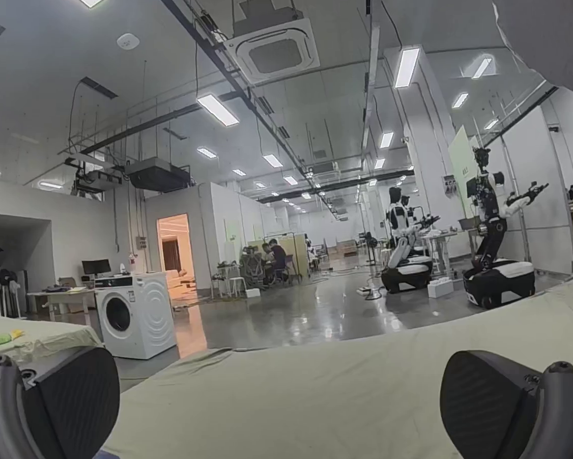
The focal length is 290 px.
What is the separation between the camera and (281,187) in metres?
8.820

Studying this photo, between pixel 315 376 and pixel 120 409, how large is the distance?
599 millimetres

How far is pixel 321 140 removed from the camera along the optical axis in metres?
9.127

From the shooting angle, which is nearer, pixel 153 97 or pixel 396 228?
pixel 396 228

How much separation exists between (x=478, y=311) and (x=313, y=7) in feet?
18.612

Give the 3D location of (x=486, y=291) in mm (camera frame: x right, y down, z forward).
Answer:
(1817, 586, 2207)

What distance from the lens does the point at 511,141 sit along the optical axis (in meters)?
2.701

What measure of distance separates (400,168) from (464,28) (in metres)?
4.517

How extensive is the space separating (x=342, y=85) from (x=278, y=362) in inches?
310.82

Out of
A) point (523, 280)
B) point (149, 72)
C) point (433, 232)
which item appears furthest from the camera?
point (149, 72)

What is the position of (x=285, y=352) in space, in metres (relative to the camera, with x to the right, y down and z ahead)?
(-0.004, 0.498, 1.110)

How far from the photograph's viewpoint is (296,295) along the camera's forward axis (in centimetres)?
556.3

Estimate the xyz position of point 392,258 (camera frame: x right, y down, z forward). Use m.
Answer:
(1.585, 0.445, 4.138)

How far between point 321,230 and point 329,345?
7.271 metres

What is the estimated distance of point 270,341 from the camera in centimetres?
287.1

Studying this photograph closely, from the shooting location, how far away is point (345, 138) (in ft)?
29.455

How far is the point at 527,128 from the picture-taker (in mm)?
2285

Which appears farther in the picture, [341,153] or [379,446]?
[341,153]

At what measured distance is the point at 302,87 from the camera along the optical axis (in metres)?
7.244

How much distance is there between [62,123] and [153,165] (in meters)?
3.253

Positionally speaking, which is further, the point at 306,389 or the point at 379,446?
the point at 306,389

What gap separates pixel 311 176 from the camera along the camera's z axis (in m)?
8.698

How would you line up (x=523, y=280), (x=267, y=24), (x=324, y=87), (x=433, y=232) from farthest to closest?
(x=324, y=87), (x=433, y=232), (x=267, y=24), (x=523, y=280)
